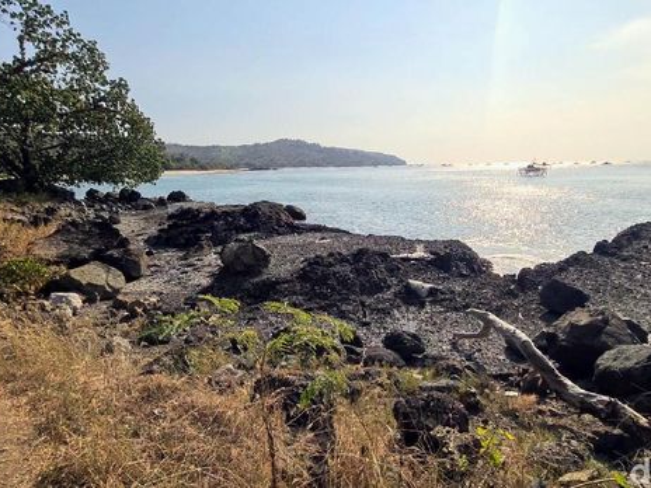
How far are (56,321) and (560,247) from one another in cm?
2002

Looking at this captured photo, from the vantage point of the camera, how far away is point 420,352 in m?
8.35

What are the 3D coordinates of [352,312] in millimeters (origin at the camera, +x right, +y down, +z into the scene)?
(581, 1426, 10618)

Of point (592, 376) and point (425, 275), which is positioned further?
point (425, 275)

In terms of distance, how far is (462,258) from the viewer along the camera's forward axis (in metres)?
14.8

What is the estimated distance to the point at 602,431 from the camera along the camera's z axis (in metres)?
5.46

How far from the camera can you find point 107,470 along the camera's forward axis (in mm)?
3278

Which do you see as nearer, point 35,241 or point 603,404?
point 603,404

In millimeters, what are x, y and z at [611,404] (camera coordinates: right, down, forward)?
(3317, 1866, 5759)

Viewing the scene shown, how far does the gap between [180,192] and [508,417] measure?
28.6 metres

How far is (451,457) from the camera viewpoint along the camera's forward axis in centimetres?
384

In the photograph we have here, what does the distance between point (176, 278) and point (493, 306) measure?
7.49 m

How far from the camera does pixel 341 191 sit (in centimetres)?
5725

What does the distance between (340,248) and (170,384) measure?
34.0 ft

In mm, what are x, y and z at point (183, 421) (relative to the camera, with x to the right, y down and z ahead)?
(-1100, 1376, 3985)

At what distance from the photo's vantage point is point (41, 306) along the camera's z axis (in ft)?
26.6

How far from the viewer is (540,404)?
6.53 metres

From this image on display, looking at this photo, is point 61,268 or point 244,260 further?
point 244,260

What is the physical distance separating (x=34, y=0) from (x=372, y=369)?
1919cm

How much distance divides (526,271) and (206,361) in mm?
10005

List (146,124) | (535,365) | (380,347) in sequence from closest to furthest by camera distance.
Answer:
(535,365)
(380,347)
(146,124)

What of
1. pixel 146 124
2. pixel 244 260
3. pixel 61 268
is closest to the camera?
pixel 61 268

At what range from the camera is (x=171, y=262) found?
46.2ft
